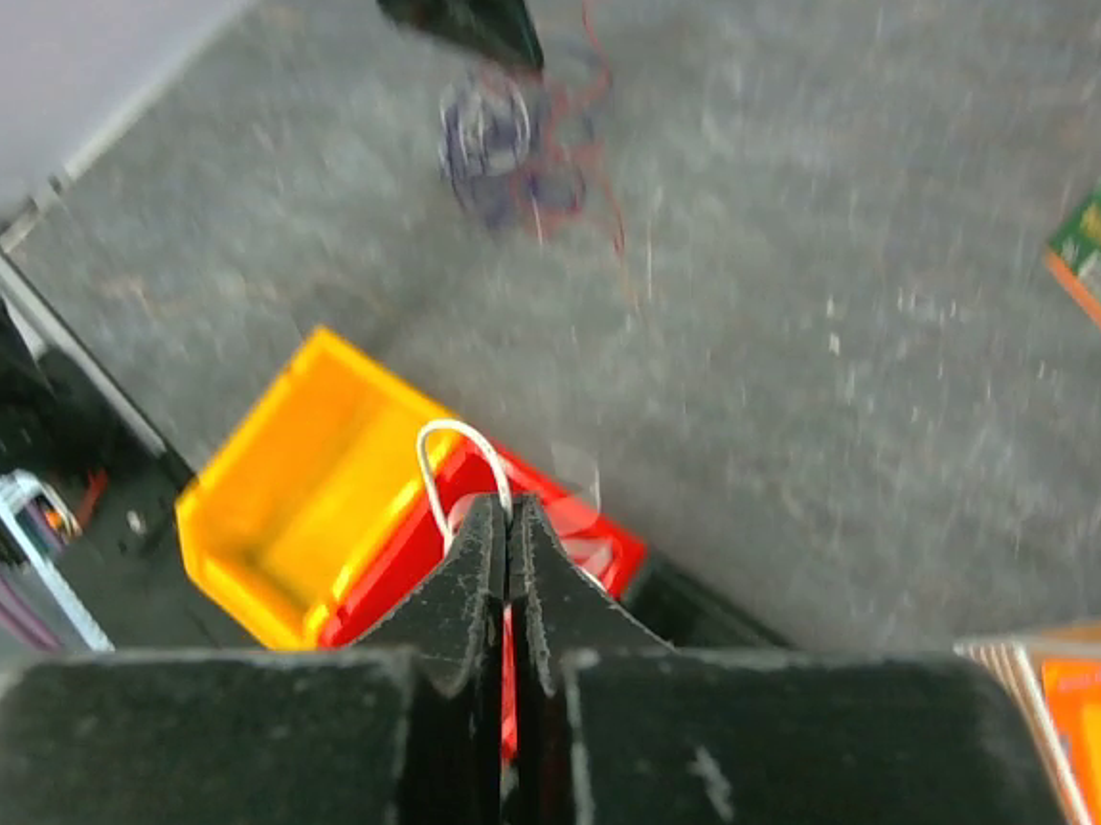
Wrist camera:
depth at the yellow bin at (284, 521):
50.9 cm
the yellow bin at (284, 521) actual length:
18.2 cm
